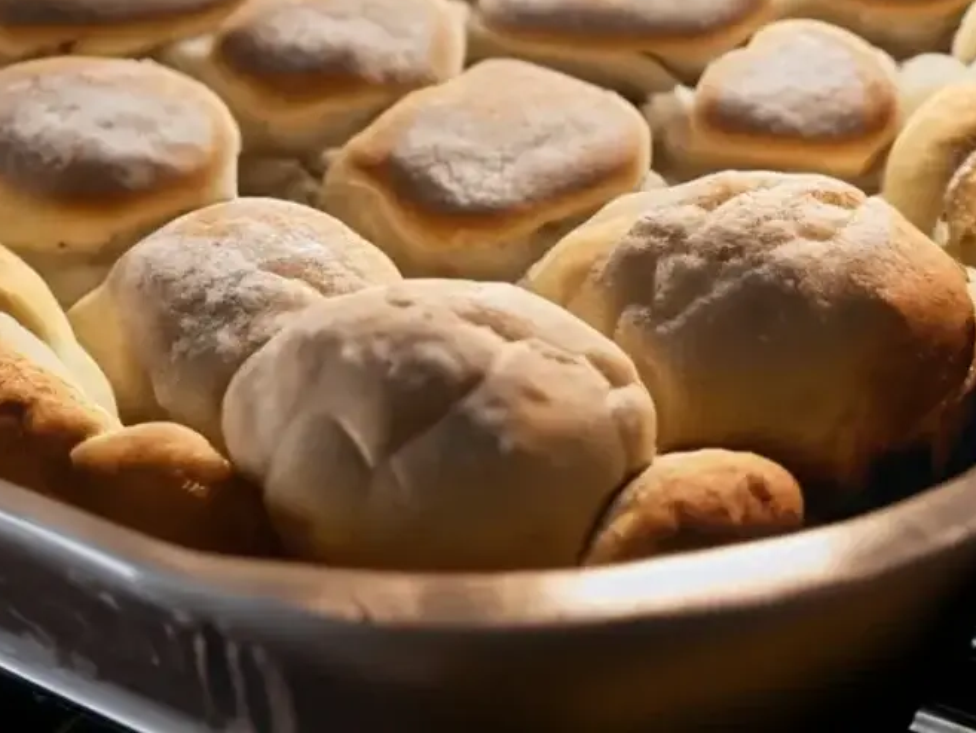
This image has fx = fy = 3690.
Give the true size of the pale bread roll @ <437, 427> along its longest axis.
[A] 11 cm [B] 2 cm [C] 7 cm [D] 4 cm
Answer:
C
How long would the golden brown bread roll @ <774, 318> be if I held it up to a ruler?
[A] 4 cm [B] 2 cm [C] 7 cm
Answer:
C
